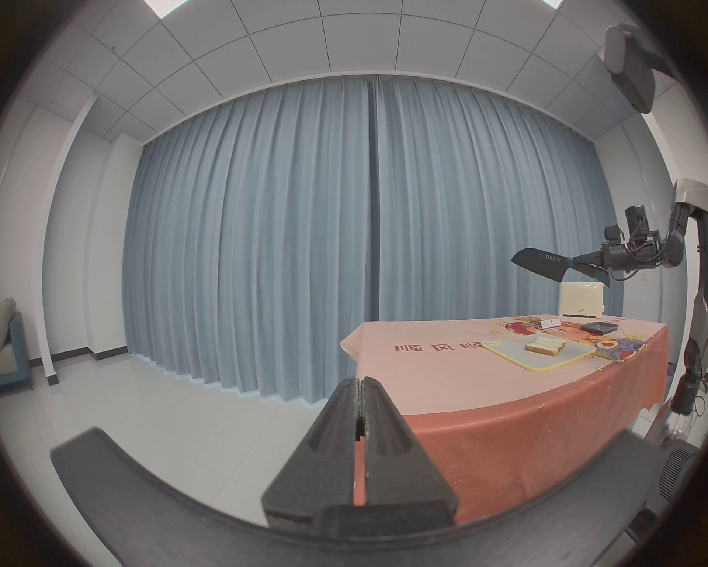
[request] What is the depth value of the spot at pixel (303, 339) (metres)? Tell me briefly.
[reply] The spot at pixel (303, 339) sits about 1.28 meters away.
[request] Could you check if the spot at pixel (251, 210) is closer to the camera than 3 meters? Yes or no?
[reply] yes
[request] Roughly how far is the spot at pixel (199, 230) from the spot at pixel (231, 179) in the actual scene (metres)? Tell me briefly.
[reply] Roughly 0.49 meters.
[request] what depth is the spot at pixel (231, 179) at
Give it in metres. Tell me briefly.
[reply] 1.30 meters.
